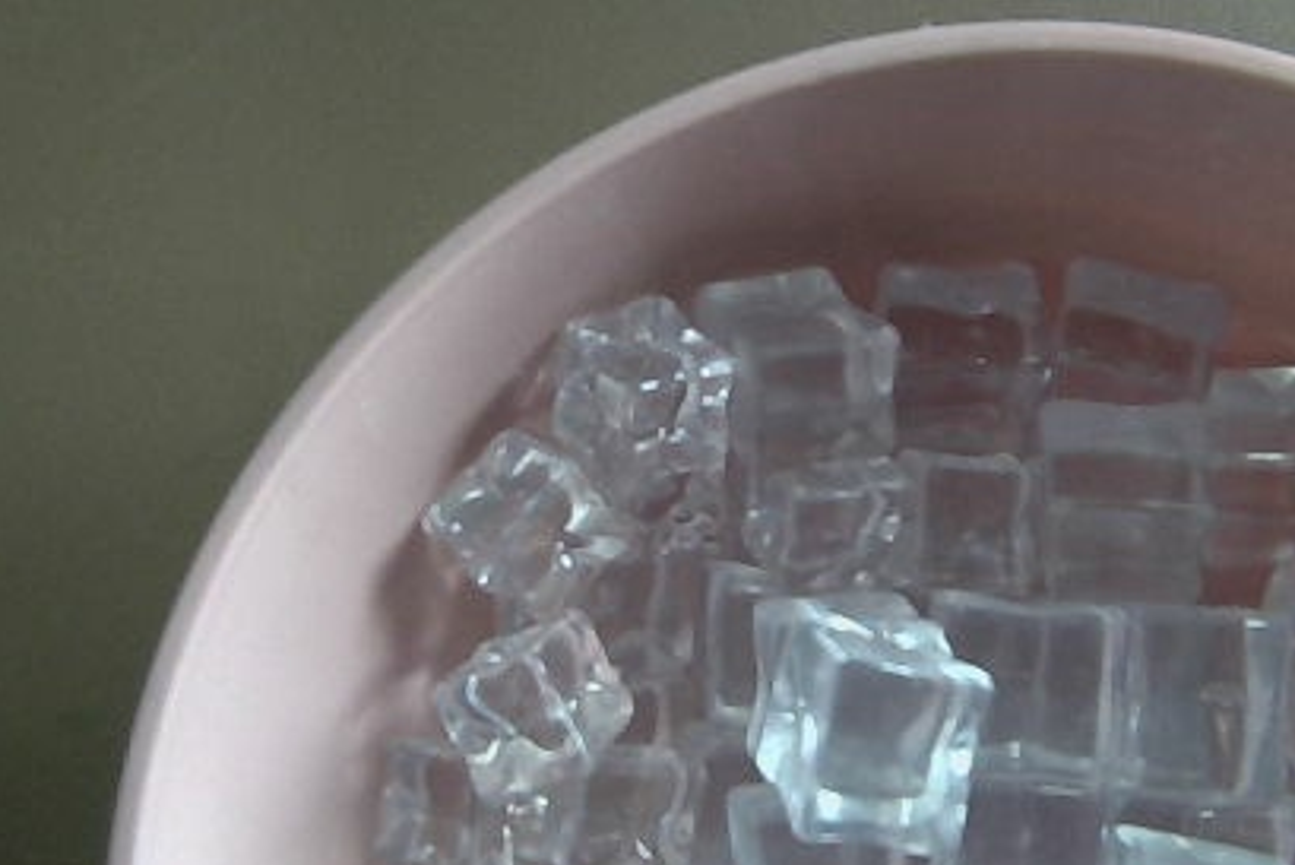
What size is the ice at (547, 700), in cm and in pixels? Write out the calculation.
Physical span ~ 2.4 cm
Edges: (457, 746), (613, 668)
Apparent span = sqrt((613 - 457)**2 + (746 - 668)**2) = 174 px
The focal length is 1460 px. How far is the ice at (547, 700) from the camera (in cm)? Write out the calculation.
Distance from the camera = focal length * physical span / apparent span = 1460 * 2.4 / 174 = 20.1 cm
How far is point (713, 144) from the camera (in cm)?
16.7
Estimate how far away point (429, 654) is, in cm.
20.5
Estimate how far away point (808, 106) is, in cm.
16.6
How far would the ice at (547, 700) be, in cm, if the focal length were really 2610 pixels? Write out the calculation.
Distance from the camera = focal length * physical span / apparent span = 2610 * 2.4 / 174 = 36.0 cm
